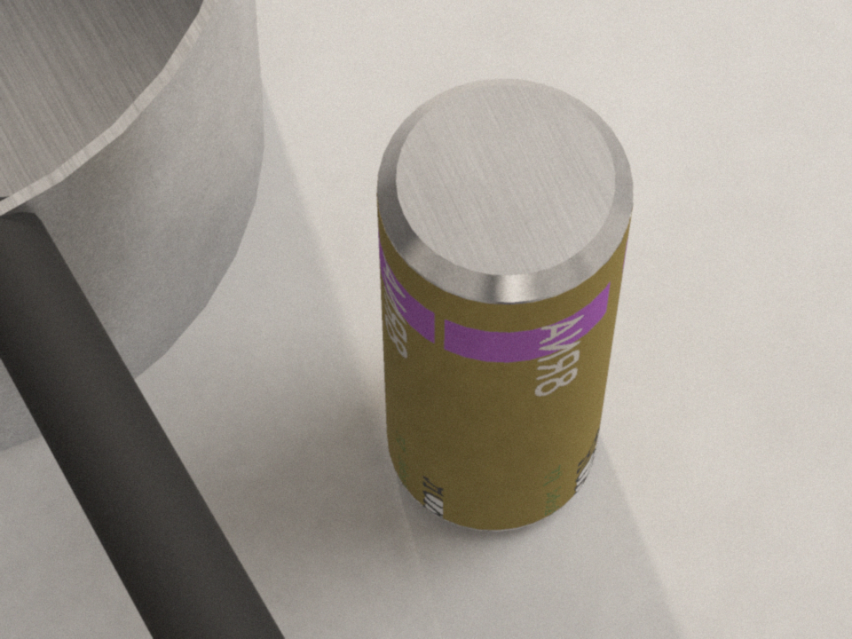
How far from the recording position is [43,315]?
0.51m

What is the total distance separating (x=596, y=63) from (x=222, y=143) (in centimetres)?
12.9

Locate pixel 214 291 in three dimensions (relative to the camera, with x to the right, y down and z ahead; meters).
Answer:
(-0.055, -0.007, 0.643)

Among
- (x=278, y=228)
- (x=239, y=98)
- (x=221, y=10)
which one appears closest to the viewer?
(x=221, y=10)

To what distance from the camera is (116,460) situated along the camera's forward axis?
484mm

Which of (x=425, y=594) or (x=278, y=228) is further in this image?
(x=278, y=228)

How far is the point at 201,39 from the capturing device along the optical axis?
54.5 cm

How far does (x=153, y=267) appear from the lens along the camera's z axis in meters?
0.59

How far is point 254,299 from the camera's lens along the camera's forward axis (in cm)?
64.3

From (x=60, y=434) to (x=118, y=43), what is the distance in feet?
0.67

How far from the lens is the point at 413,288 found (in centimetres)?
50.9

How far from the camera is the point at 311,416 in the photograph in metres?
0.63

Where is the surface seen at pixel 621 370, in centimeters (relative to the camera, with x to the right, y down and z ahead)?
(5.0, 1.3, 63.3)

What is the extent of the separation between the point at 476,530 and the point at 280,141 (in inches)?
4.87

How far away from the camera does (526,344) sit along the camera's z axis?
51.5 centimetres

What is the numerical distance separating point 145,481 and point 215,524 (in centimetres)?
1.6

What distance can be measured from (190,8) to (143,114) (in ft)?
0.49

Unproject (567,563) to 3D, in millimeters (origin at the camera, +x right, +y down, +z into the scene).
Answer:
(35, 60, 610)

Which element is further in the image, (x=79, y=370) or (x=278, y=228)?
(x=278, y=228)

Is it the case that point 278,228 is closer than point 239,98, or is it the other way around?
point 239,98

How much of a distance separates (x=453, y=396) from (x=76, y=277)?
0.306 ft

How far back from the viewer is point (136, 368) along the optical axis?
24.73 inches

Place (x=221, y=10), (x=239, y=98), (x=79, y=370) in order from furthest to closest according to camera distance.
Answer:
(x=239, y=98)
(x=221, y=10)
(x=79, y=370)
